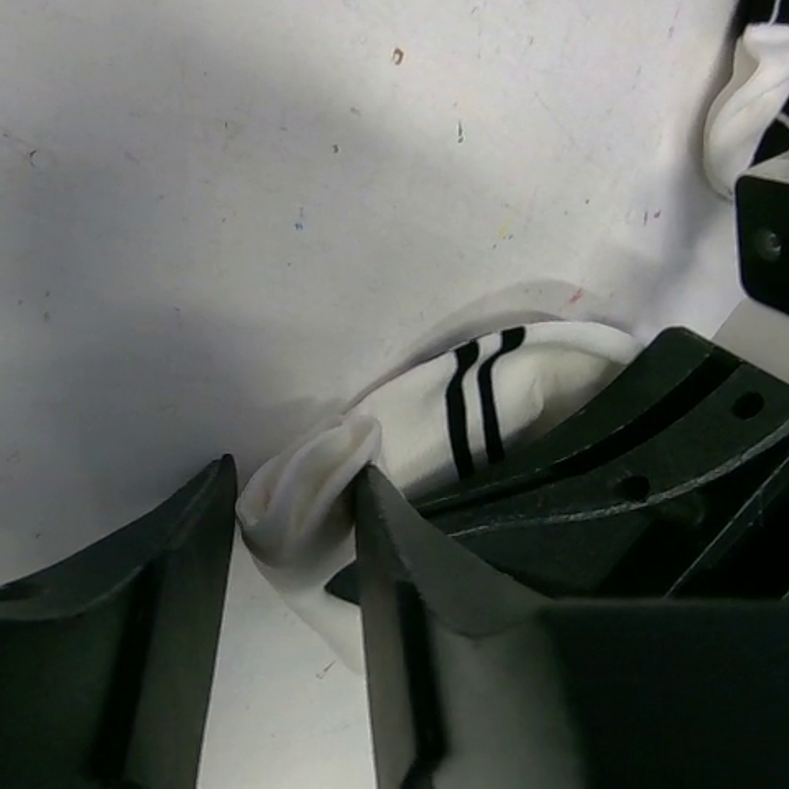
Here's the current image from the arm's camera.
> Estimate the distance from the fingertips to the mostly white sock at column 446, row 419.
2.2 inches.
